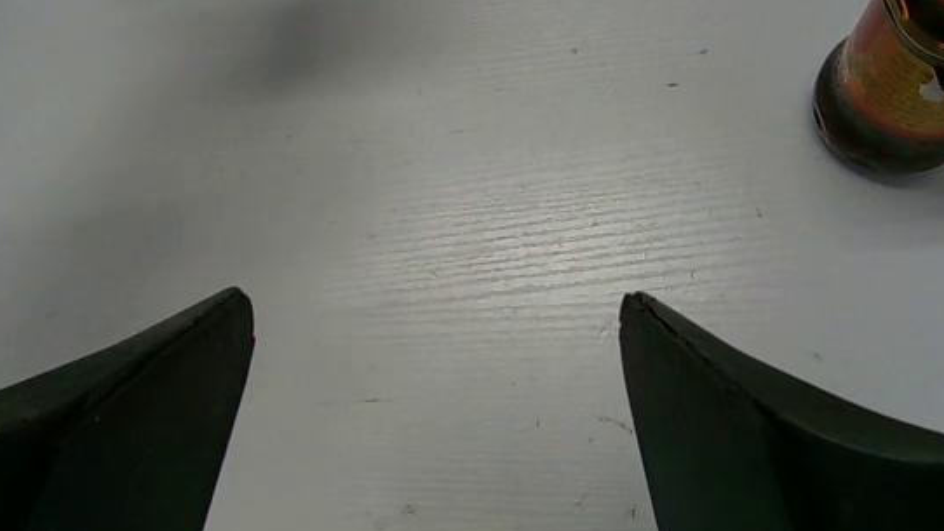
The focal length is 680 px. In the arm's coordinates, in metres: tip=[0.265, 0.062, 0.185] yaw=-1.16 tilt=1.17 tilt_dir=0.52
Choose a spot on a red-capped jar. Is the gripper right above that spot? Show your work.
Red-capped jar: at (925, 68)
Spot straight below the gripper: (546, 367)
Gap right in the image ≈ 0.137 m
Gap up in the image ≈ 0.083 m
Image right, in the arm's axes = (cos(yaw), sin(yaw)) = (cos(-1.16), sin(-1.16)) = (0.399, -0.917)
Image up, in the arm's axes = (-sin(yaw), cos(yaw)) = (0.917, 0.399)
Move = gap right × image right + gap up × image up = 0.137 × (0.399, -0.917) + 0.083 × (0.917, 0.399) = (0.131, -0.093) m
Target = tip + move = (0.265, 0.062) + (0.131, -0.093) = (0.396, -0.031) m
Length of the move = √(0.131² + (-0.093)²) = 0.161 m
Lined up (within 0.02 m)? 0.161 ≥ 0.02, so no
